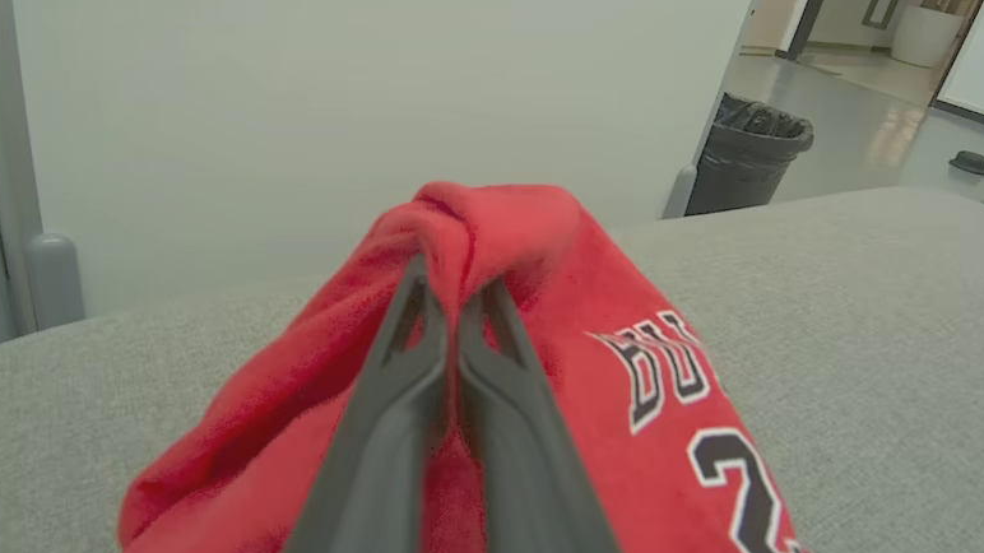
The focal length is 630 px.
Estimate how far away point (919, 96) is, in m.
3.19
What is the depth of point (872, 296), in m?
0.44
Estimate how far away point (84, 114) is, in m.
0.56
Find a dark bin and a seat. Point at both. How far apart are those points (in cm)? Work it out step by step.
Dark bin: at (748, 148), depth: about 105.5 cm
Seat: at (951, 377), depth: about 36.0 cm
Difference in the image plane: about 32.0 cm
Depth difference = 105.5 - 36.0 = 69.5 cm
Straight-line distance = sqrt(difference in the image plane^2 + depth difference^2) = sqrt(32.0^2 + 69.5^2) = 76.5 cm
